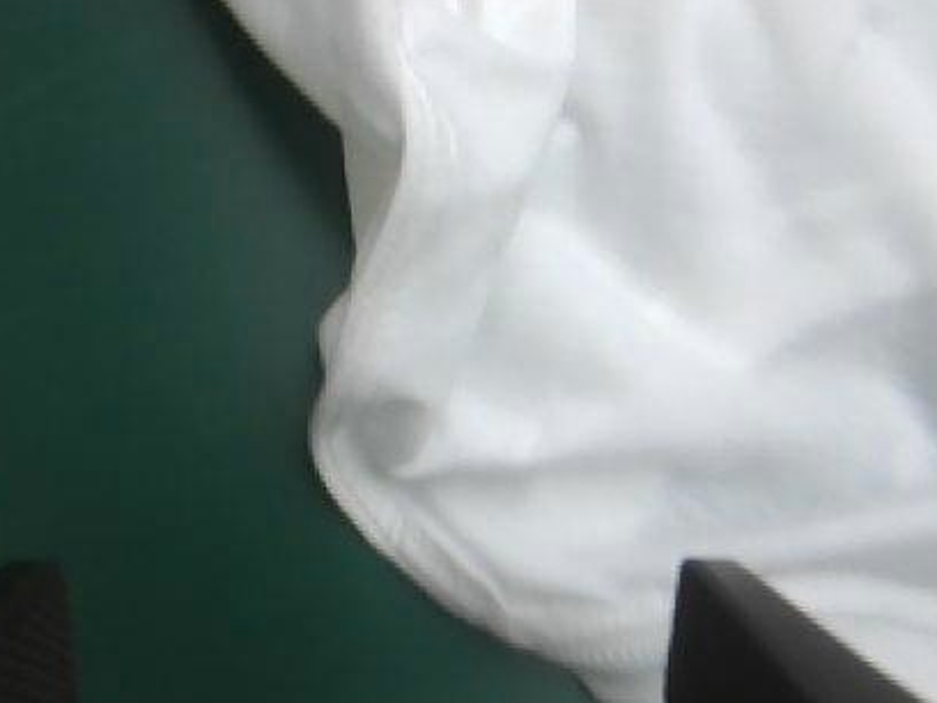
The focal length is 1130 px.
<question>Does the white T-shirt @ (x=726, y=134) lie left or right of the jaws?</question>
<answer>Should be right.</answer>
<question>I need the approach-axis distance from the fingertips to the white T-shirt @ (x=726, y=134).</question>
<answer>Roughly 13.0 cm ahead of the tips.</answer>
